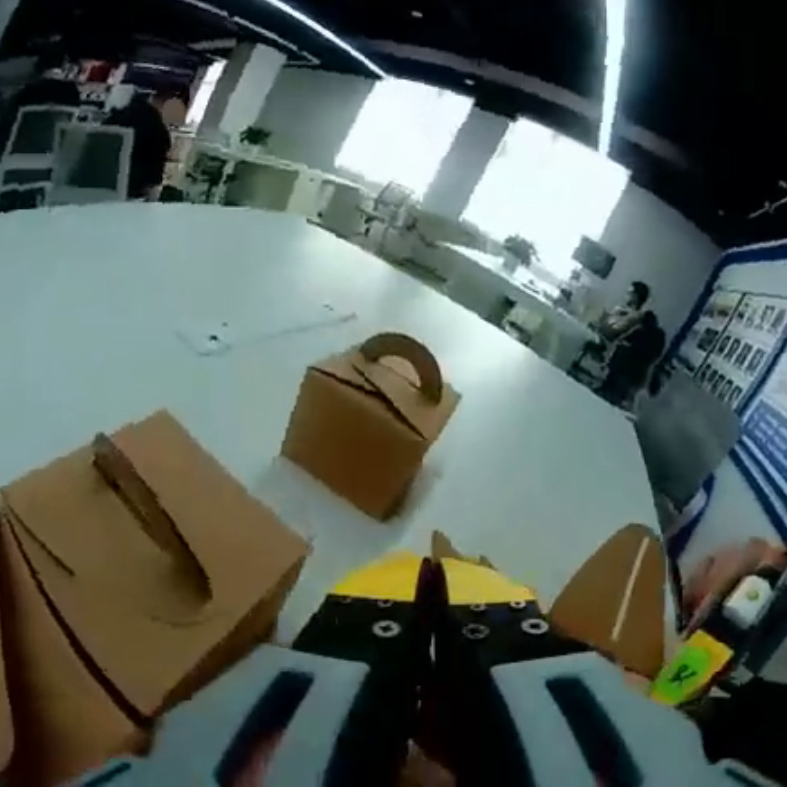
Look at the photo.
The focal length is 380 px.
(1) Measure the width of the small gable box seen at (x=369, y=417) from the image. Measure in cm. A rough figure will do.
Solution: 10
(2) How much distance separates the camera from the small gable box seen at (x=369, y=417), in cm? A rough figure will do.
Solution: 24
(3) If you stretched a string from the small gable box seen at (x=369, y=417) straight to the strip handle seen at (x=156, y=513), how long would it be, in cm? A rough figure will do.
Solution: 16
